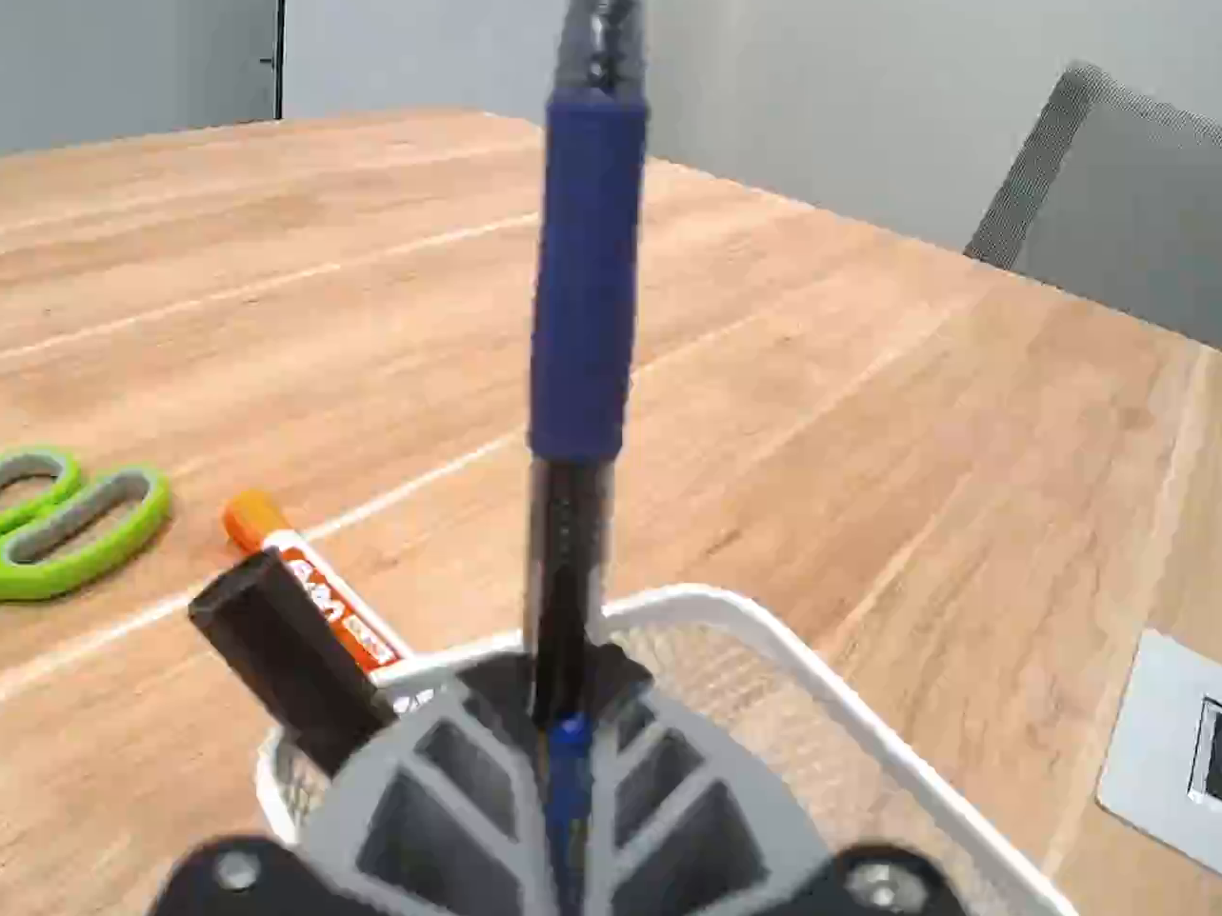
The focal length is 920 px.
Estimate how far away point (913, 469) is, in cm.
45.5
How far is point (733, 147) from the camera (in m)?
2.714
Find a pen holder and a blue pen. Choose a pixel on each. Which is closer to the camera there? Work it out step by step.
Pen holder: pixel (708, 647), depth ≈ 17.2 cm
Blue pen: pixel (598, 89), depth ≈ 8.6 cm
Comparison: 8.6 < 17.2
Closer to the camera: blue pen
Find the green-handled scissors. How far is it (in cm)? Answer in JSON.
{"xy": [13, 554], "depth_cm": 29.1}
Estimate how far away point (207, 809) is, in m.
0.237
